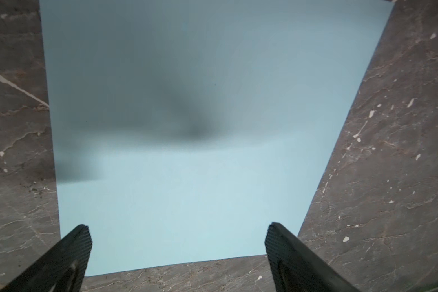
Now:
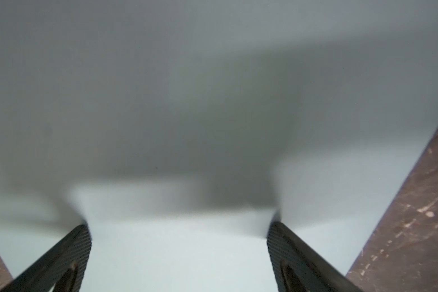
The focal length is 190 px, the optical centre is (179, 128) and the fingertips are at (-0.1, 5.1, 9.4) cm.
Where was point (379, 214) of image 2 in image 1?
[334, 139]
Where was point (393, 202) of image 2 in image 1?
[342, 129]
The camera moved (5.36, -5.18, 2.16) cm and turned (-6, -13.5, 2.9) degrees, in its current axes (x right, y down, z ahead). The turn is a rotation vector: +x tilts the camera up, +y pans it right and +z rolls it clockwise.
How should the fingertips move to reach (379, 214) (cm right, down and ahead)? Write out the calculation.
Match in image 1: (334, 139)
Lens distortion: small
With the camera's turn undone = (334, 139) rotated by (6, 13.5, -2.9) degrees = (429, 108)
Shift in y = 108 − 214 = -106 px
Pixels from centre = 108 − 128 = -20 px
Depth = (focal length × move down − pixels from centre × move ahead) / shift = (190 × (-5.18) − (-20) × 2.16) / (-106) = (-984.2 − (-43.2)) / (-106) = -941 / (-106) = 8.9 cm
Right of the camera ≈ 9.4 cm
Down from the camera ≈ 3.8 cm
Offset = (right, down, depth) − fingertips = (9.4, 3.8, 8.9) − (-0.1, 5.1, 9.4) = (9.5, -1.3, -0.5) cm
Between the fingers? no
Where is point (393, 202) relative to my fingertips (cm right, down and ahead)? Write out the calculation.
Match in image 1: (342, 129)
Lens distortion: small
With the camera's turn undone = (342, 129) rotated by (6, 13.5, -2.9) degrees = (443, 94)
Shift in y = 94 − 202 = -108 px
Pixels from centre = 94 − 128 = -34 px
Depth = (focal length × move down − pixels from centre × move ahead) / shift = (190 × (-5.18) − (-34) × 2.16) / (-108) = (-984.2 − (-73.44)) / (-108) = -910.76 / (-108) = 8.4 cm
Right of the camera ≈ 9.6 cm
Down from the camera ≈ 3.1 cm
Offset = (right, down, depth) − fingertips = (9.6, 3.1, 8.4) − (-0.1, 5.1, 9.4) = (9.7, -2.0, -1.0) cm
Between the fingers? no
